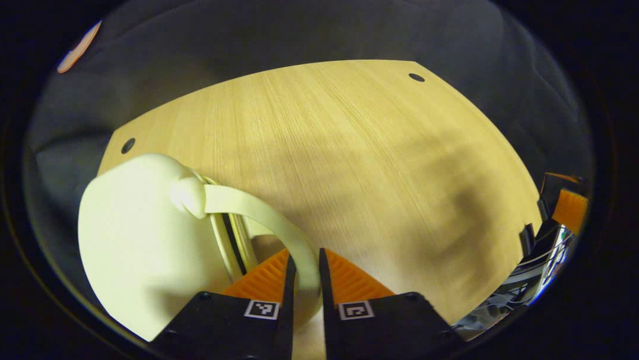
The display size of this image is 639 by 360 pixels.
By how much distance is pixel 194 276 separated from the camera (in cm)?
10.3

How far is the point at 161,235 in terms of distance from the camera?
0.340ft

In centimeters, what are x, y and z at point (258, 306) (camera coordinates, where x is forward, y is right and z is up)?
(6.4, -2.6, -6.6)

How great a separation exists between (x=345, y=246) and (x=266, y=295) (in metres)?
0.161

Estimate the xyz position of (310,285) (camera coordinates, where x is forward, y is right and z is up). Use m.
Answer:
(0.113, -0.005, -0.084)

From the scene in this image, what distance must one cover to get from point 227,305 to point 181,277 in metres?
0.076

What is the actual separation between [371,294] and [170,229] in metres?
0.150

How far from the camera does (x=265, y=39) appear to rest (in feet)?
1.003

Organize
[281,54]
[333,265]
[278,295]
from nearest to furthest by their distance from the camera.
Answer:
1. [278,295]
2. [333,265]
3. [281,54]

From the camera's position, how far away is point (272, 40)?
12.35 inches

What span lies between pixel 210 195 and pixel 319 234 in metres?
0.148

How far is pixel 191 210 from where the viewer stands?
4.92 inches

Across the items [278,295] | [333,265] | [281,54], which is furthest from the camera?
[281,54]

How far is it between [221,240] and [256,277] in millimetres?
63

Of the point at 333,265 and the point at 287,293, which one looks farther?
the point at 333,265

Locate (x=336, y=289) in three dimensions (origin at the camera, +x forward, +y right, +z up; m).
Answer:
(0.090, 0.011, -0.070)

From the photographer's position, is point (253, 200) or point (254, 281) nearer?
point (254, 281)

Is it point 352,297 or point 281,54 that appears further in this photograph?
point 281,54

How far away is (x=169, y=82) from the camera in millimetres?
290

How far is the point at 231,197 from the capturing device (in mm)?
133

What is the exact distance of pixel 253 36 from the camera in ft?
0.932

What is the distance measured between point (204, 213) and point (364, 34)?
568mm

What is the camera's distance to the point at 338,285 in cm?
9.4
